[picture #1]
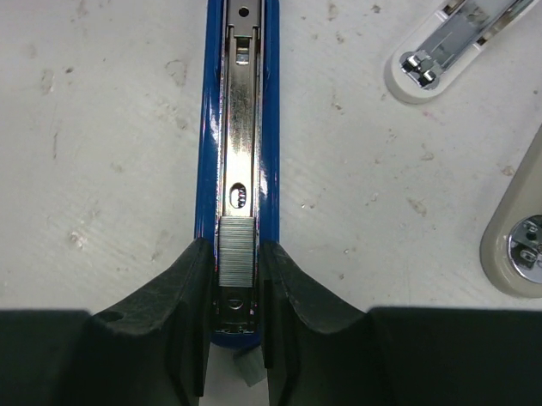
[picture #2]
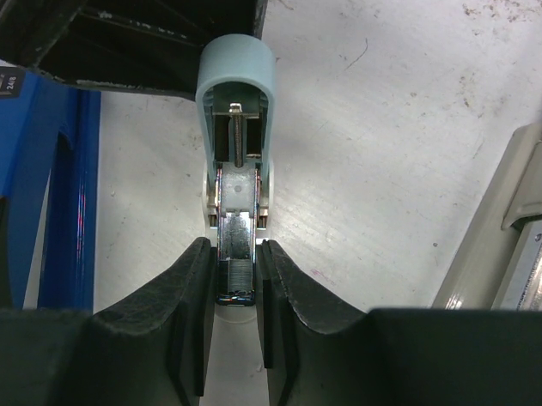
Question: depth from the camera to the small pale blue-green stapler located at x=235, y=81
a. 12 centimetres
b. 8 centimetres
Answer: a.

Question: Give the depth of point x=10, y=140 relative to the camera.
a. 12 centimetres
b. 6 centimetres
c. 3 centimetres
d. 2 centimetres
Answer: a.

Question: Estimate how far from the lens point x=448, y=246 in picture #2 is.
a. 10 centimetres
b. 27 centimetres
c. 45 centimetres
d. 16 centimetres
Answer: d.

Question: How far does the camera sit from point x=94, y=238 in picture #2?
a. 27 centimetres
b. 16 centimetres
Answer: b.

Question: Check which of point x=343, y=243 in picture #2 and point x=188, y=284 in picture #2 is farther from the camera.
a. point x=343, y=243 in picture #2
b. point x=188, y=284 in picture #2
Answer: a.

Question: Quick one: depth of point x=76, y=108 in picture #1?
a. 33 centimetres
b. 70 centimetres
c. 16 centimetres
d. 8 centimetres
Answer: c.

